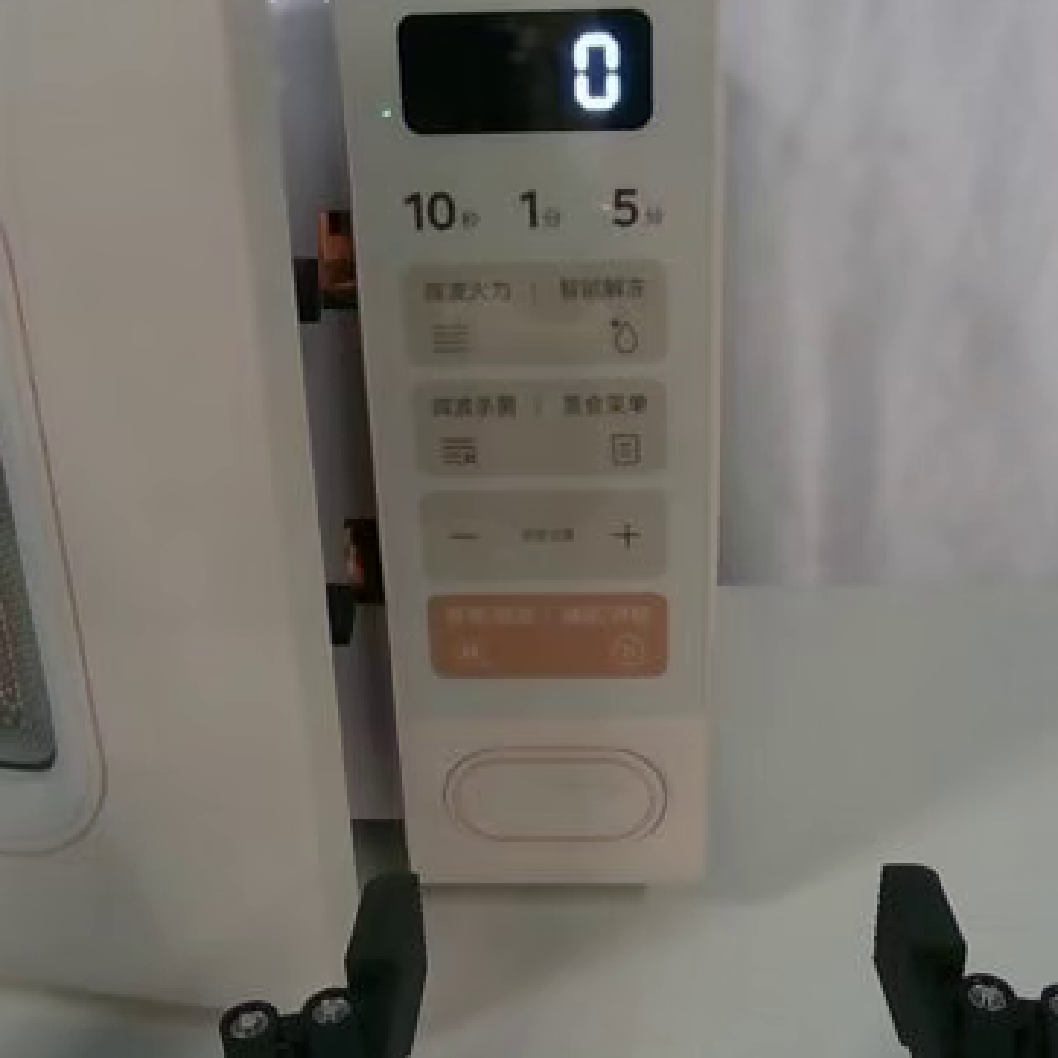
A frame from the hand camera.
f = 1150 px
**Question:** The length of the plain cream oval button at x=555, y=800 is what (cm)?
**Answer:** around 5.7 cm

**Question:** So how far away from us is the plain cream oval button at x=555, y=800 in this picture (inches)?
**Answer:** around 11.7 in

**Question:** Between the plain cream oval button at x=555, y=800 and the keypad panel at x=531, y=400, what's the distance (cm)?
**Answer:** around 10.6 cm

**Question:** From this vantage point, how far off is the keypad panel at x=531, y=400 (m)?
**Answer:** around 0.260 m

